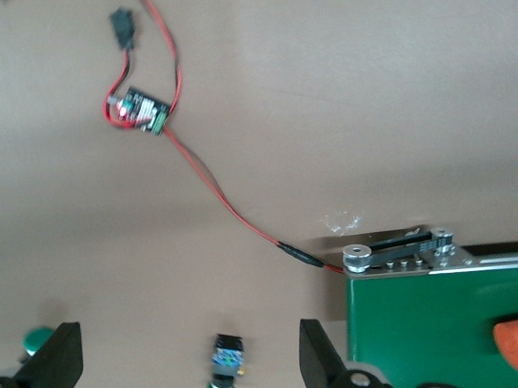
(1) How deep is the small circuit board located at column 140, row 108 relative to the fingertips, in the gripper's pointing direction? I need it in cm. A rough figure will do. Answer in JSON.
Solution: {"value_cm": 24}
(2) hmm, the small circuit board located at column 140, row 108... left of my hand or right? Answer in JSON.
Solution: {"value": "left"}
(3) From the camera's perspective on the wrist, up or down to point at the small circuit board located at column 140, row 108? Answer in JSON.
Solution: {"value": "up"}
